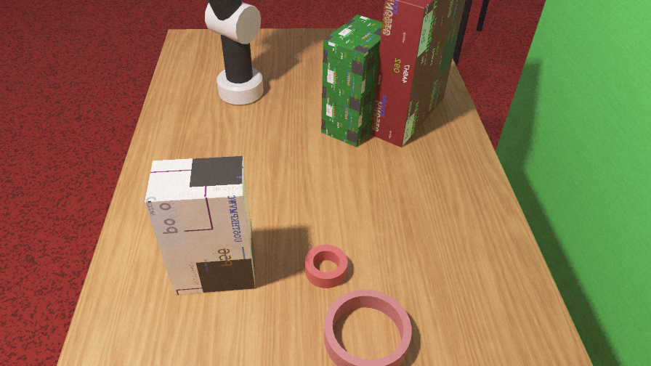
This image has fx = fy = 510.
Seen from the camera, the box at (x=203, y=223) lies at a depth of 0.51 m.
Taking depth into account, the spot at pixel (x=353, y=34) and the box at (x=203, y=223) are 0.36 m apart.
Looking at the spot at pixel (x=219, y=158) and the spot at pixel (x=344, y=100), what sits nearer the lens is the spot at pixel (x=219, y=158).
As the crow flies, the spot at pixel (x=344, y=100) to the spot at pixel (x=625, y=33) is 0.47 m.
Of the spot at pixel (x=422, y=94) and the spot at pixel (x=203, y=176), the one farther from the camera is the spot at pixel (x=422, y=94).
